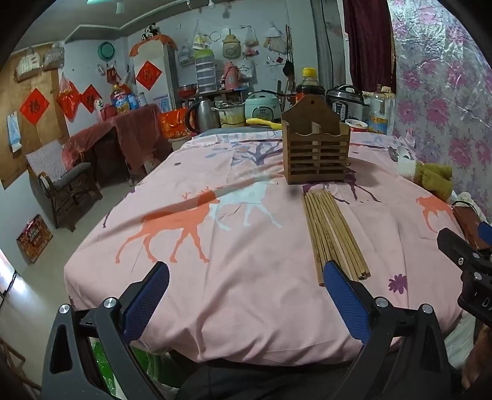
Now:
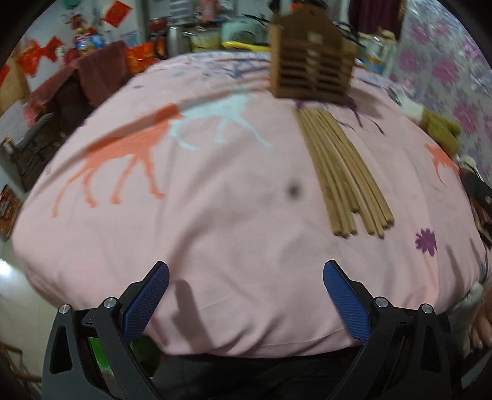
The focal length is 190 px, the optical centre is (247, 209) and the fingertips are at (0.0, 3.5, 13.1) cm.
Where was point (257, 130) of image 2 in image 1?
[273, 215]
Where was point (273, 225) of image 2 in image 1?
[279, 280]
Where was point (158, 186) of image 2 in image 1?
[205, 254]
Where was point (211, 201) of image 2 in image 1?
[240, 265]
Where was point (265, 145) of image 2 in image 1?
[278, 226]
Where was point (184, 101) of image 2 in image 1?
[219, 188]
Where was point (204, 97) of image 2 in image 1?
[234, 185]
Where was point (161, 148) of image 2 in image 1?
[204, 226]
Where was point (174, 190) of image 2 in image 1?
[216, 257]
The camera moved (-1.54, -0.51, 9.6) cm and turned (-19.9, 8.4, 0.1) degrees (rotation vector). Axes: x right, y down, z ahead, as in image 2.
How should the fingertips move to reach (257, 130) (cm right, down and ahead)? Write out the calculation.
Match in image 1: (273, 215)
Lens distortion: too large to triangulate
Estimated depth ~ 22.4 cm
Right of the camera ~ 1.4 cm
Down from the camera ~ -10.0 cm
Offset = (right, down, depth) - fingertips = (1.4, -10.0, 22.4) - (0.0, 3.5, 13.1) = (1.4, -13.5, 9.3) cm
Is that point where the fingertips would close? no
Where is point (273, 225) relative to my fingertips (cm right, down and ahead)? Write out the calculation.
Match in image 1: (279, 280)
Lens distortion: small
Without the rotation = (279, 280) rotated by (19.9, -8.4, -0.1) degrees = (250, 210)
Shift in x = 250 - 273 = -23 px
Pixels from centre = 250 - 247 = 3 px
Depth = (focal length * move right - pixels from centre * move ahead) / shift = (190 * (-1.54) - 3 * 9.6) / (-23) = (-292.6 - 28.8) / (-23) = -321.4 / (-23) = 14.0 cm
Right of the camera = (x - centre x) * depth / focal length = (273 - 247) * 14.0 / 190 = 1.9 cm
Down from the camera = (y - centre y) * depth / focal length = (225 - 209) * 14.0 / 190 = 1.2 cm
Offset = (right, down, depth) - fingertips = (1.9, 1.2, 14.0) - (0.0, 3.5, 13.1) = (1.9, -2.3, 0.9) cm
Is that point where the fingertips would close? no
